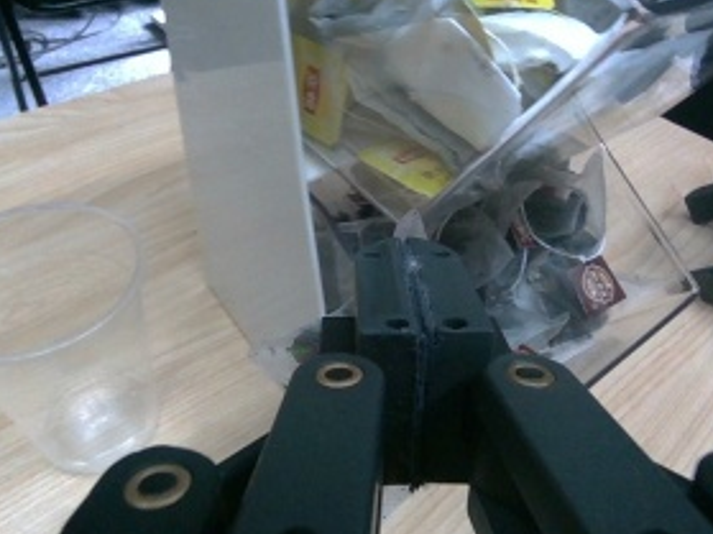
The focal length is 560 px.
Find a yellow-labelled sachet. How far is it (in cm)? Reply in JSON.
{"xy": [399, 159], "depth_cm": 16.4}
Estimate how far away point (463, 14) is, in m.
0.120
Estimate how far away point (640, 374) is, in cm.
28.2
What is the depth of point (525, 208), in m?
0.224
